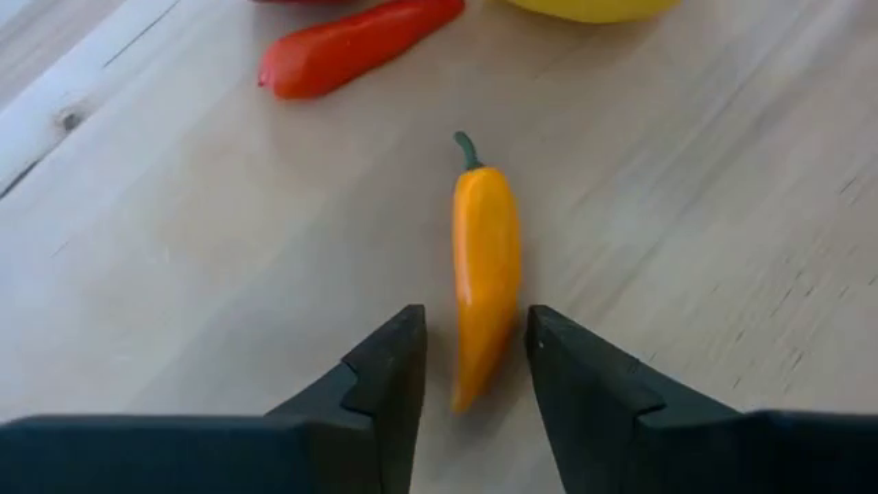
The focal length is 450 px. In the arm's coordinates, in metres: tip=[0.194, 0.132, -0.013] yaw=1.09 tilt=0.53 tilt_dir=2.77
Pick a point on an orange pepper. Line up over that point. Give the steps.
Orange pepper: pixel (486, 261)
Spot straight below the gripper: (482, 328)
Gap right in the picture ~ 0.000 m
Gap up in the picture ~ 0.015 m
Picture right, in the arm's axes = (cos(yaw), sin(yaw)) = (cos(1.09), sin(1.09)) = (0.462, 0.887)
Picture up, in the arm's axes = (-sin(yaw), cos(yaw)) = (-0.887, 0.462)
Move = gap right * picture right + gap up * picture up = 0.000 * (0.462, 0.887) + 0.015 * (-0.887, 0.462) = (-0.013, 0.007) m
Goal = tip + move = (0.194, 0.132) + (-0.013, 0.007) = (0.181, 0.139) m
Distance to move = sqrt((-0.013)**2 + 0.007**2) = 0.015 m
Already lined up (within 0.02 m)? 0.015 < 0.02, so yes
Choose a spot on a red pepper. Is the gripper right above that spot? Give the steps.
Red pepper: pixel (360, 47)
Spot straight below the gripper: (482, 328)
Gap right in the picture ~ -0.031 m
Gap up in the picture ~ 0.071 m
Picture right, in the arm's axes = (cos(yaw), sin(yaw)) = (cos(1.09), sin(1.09)) = (0.462, 0.887)
Picture up, in the arm's axes = (-sin(yaw), cos(yaw)) = (-0.887, 0.462)
Move = gap right * picture right + gap up * picture up = -0.031 * (0.462, 0.887) + 0.071 * (-0.887, 0.462) = (-0.077, 0.005) m
Goal = tip + move = (0.194, 0.132) + (-0.077, 0.005) = (0.117, 0.137) m
Distance to move = sqrt((-0.077)**2 + 0.005**2) = 0.077 m
Lined up (within 0.02 m)? 0.077 >= 0.02, so no
